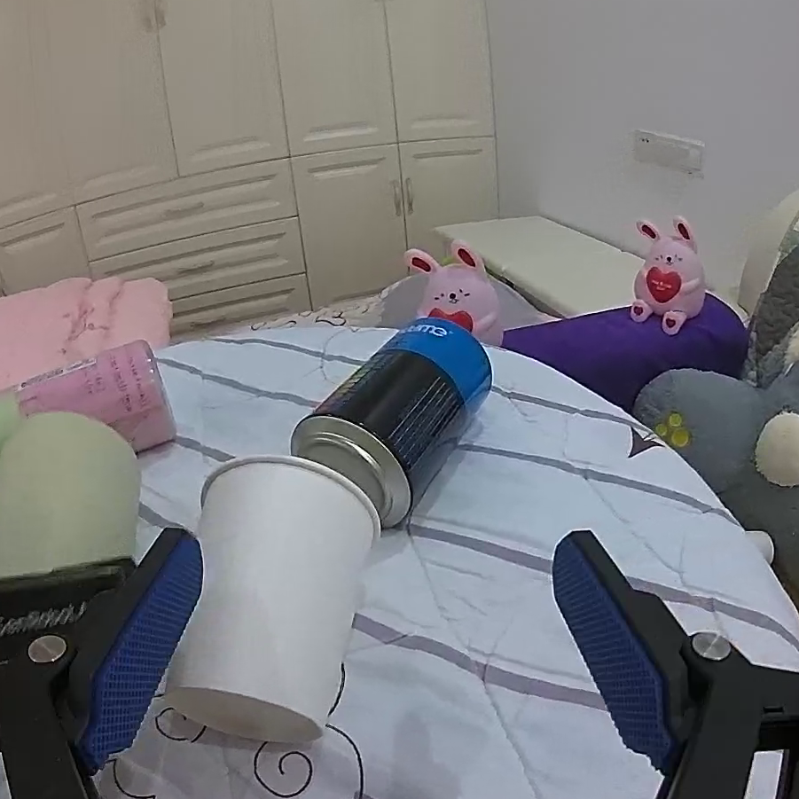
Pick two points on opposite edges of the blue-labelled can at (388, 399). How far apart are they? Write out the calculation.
True size ~ 5.9 cm
Endpoints: (355, 372), (451, 449)
Size in pixels = sqrt((451 - 355)**2 + (449 - 372)**2) = 123 px
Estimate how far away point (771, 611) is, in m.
0.178
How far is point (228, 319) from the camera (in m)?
1.984
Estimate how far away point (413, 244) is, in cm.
204.9
